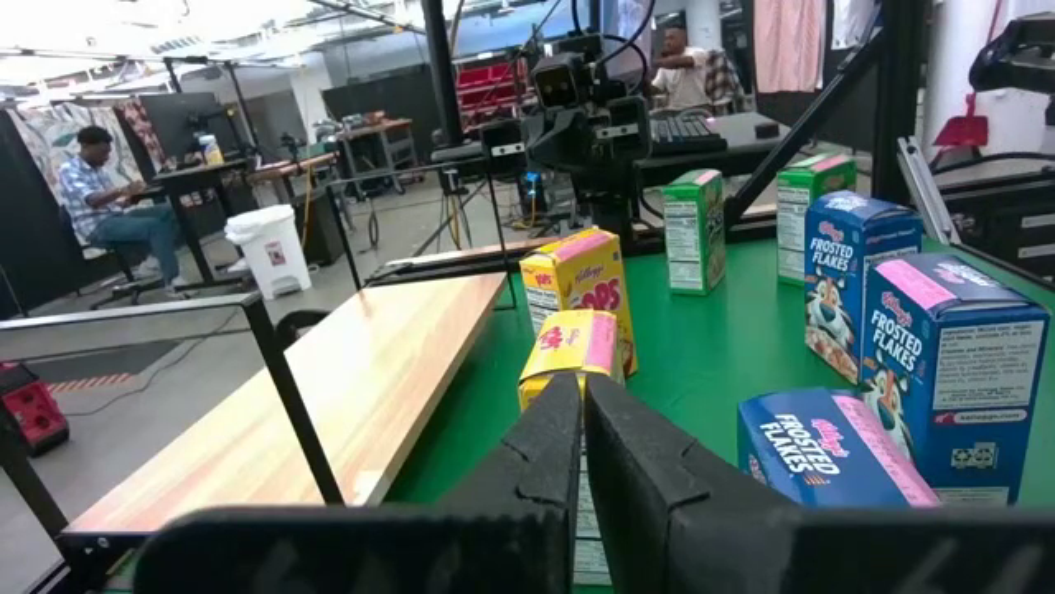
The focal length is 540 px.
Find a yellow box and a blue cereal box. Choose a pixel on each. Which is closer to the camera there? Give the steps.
Yellow box: pixel (572, 269), depth ≈ 39.2 cm
Blue cereal box: pixel (862, 230), depth ≈ 34.5 cm
Depths: 34.5 < 39.2
Closer: blue cereal box
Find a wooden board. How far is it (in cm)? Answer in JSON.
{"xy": [375, 360], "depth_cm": 46.8}
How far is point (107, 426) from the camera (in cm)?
239.8
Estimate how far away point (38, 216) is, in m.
4.197
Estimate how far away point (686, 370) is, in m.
0.446
